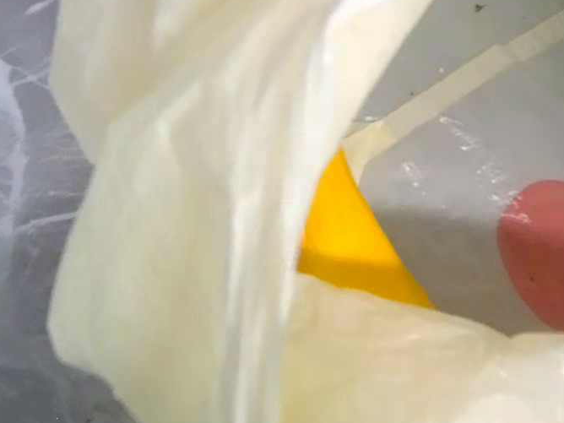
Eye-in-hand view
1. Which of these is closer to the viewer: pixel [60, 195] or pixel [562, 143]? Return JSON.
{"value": "pixel [60, 195]"}
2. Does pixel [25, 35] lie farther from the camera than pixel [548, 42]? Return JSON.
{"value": false}
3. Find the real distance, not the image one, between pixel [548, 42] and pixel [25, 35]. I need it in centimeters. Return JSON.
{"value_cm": 17.9}
